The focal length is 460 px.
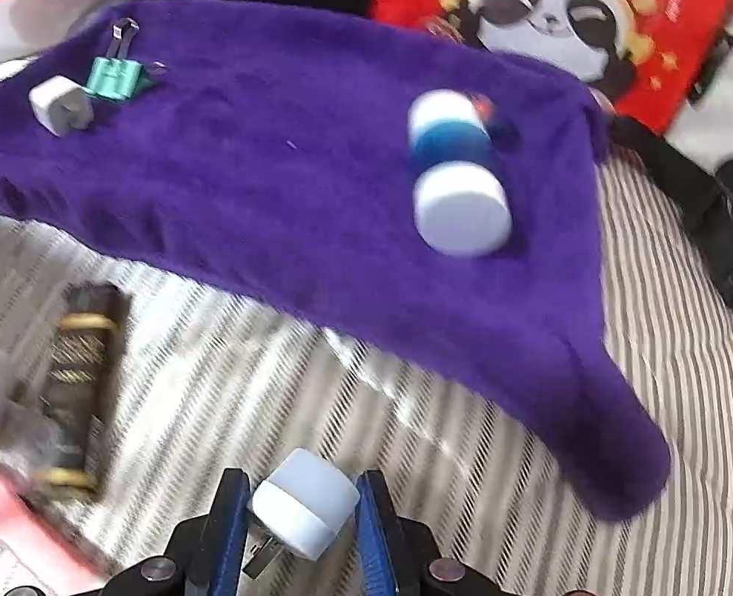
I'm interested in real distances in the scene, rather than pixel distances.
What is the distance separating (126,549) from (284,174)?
0.16 m

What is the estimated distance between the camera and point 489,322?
12.5 cm

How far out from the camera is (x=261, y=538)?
111 millimetres

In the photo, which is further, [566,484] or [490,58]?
[490,58]

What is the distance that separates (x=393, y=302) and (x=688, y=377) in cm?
15.7

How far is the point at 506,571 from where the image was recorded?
11.7cm

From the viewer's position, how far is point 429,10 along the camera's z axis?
26.6 centimetres

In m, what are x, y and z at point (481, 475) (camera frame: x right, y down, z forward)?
(0.038, 0.055, 0.134)

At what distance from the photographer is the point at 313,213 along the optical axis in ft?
0.61

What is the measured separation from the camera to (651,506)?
0.14 metres

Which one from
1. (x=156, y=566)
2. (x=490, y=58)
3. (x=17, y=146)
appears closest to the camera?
(x=156, y=566)

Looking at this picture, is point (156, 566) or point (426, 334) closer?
point (156, 566)

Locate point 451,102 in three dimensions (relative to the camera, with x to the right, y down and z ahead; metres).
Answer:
(0.041, -0.091, 0.196)

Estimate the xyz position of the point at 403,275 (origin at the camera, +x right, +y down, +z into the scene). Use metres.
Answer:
(0.011, -0.006, 0.129)

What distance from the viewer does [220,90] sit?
0.796 ft

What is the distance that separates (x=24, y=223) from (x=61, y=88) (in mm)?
87

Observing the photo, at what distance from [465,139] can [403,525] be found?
0.488 ft

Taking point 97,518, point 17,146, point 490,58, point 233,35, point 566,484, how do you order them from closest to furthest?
1. point 97,518
2. point 566,484
3. point 17,146
4. point 490,58
5. point 233,35

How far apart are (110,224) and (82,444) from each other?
8.2cm

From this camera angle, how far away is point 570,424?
0.423 feet

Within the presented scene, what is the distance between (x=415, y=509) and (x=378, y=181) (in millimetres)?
140

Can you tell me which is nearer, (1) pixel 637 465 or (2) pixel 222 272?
(1) pixel 637 465

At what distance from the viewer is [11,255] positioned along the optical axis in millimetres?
161
